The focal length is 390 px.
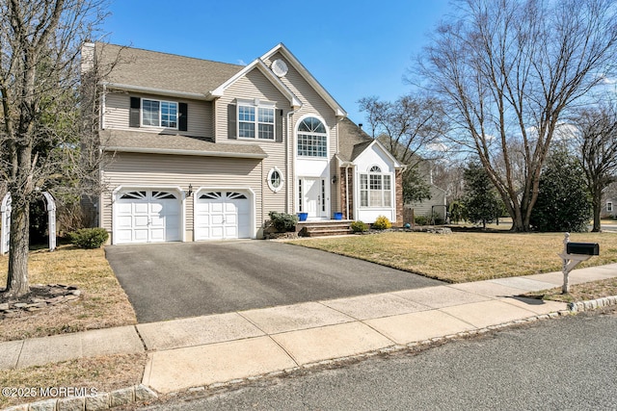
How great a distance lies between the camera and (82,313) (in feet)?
20.4

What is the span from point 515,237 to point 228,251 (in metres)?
15.0

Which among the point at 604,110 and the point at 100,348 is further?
the point at 604,110

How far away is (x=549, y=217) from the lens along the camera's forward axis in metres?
25.3

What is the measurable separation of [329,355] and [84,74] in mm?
7047

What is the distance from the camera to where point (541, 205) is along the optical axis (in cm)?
2577

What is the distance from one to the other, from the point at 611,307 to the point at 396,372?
17.2 ft

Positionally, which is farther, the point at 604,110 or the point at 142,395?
the point at 604,110

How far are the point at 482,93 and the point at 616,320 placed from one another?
71.9 ft

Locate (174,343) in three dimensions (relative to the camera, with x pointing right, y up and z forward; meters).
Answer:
(-1.76, -1.80, 5.08)

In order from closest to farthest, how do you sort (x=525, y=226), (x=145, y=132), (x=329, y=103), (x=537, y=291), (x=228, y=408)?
(x=228, y=408) < (x=537, y=291) < (x=145, y=132) < (x=329, y=103) < (x=525, y=226)

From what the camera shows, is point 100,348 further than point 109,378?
Yes

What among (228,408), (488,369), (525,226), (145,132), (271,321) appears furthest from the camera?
(525,226)

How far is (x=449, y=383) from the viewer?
13.3ft

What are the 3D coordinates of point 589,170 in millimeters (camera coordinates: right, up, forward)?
(19650, 2427, 27203)

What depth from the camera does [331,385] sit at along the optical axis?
403 cm

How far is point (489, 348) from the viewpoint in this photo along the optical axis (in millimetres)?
5039

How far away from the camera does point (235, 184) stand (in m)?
18.1

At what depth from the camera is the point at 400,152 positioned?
35.6 m

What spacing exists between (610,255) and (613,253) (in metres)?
0.67

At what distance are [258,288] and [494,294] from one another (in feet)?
15.8

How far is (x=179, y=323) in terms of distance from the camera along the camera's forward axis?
19.3ft

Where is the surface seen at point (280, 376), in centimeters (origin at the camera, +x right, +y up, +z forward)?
(-31, -187, 423)
